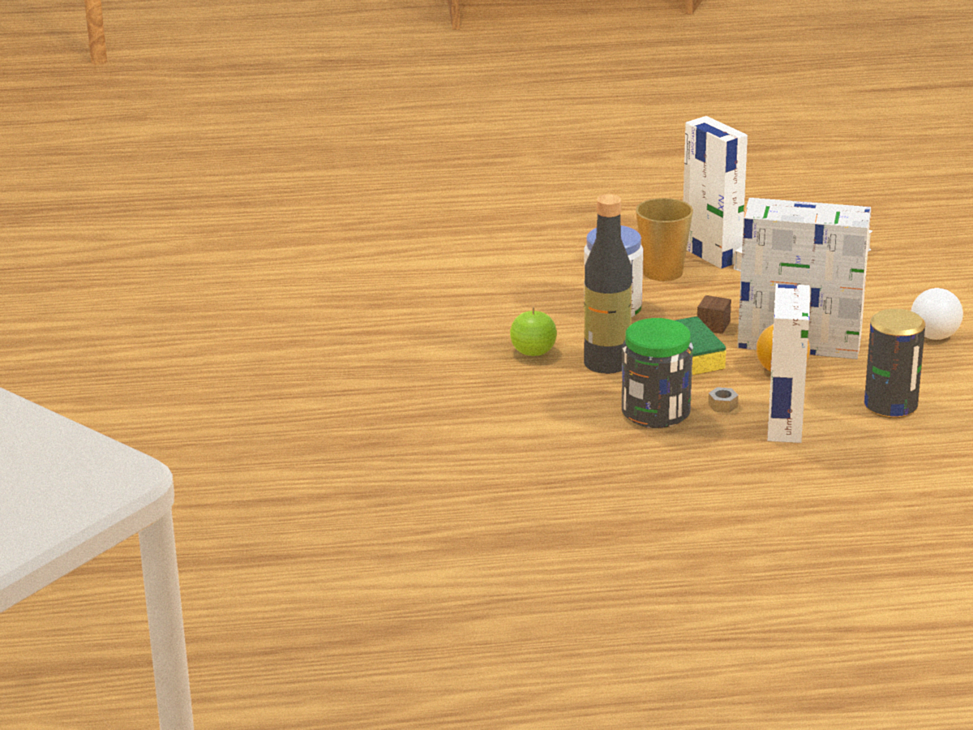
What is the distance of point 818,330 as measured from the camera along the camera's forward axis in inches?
109.92

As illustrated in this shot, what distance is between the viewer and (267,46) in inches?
151.06

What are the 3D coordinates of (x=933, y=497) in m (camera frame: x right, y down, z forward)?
(0.517, 0.153, 2.508)

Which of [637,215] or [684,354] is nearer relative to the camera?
[684,354]

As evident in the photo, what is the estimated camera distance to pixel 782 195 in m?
3.250

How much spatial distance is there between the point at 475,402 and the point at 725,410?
31.1 cm

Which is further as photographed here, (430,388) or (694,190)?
(694,190)

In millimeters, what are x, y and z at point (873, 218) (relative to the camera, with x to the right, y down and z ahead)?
(566, -214, 3173)

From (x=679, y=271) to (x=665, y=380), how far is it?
1.382 feet

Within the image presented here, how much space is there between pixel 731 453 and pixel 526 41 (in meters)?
1.429

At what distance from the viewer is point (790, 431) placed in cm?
261.3

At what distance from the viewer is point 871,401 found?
105.07 inches

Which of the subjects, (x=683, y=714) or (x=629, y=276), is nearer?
(x=683, y=714)

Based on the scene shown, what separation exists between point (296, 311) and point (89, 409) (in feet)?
1.153

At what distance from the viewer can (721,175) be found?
2.973 m

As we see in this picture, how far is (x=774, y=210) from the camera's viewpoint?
2.756 meters

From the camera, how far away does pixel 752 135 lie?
135.82 inches
